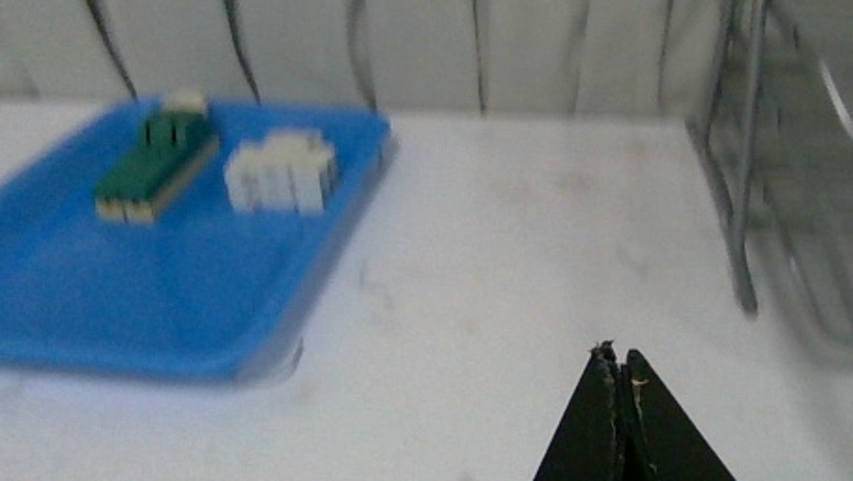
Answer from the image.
the white block at (279, 173), width The white block at (279, 173): about 8.3 centimetres.
How much distance lies between the rack at (749, 150) and the white block at (279, 173), point to point? The distance is about 34.1 centimetres.
